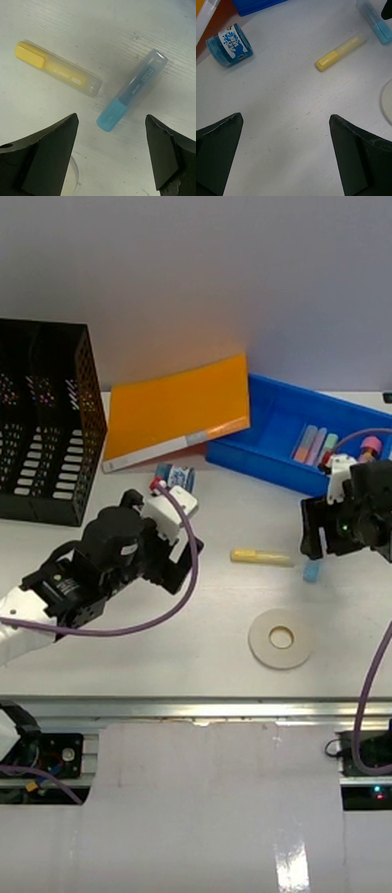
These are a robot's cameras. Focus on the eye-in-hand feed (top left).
- distance from fingertips to the blue highlighter located at (132, 90)? Answer in cm. A rough figure will do. Reply in plain English.
- I estimate 5cm.
- Teleop check — nudging the hand 5cm forward, would it still be short of the yellow highlighter located at (56, 67)?
- Yes
- How much do the fingers need to go left or right to get in line with the yellow highlighter located at (56, 67)? Answer in cm. A rough figure will do. Reply in plain English.
- Best guess: 7cm left.
